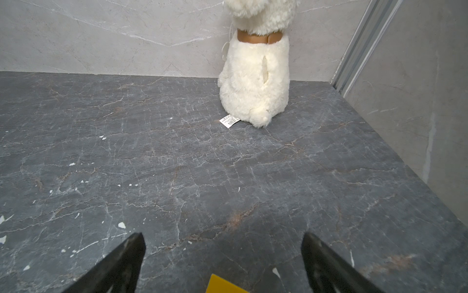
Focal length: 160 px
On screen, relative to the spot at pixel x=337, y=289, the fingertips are higher.
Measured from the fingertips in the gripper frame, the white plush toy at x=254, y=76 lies 4.0 cm to the right, 6.7 cm up and 19.6 cm forward.
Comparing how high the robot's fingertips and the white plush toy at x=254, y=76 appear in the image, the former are lower.
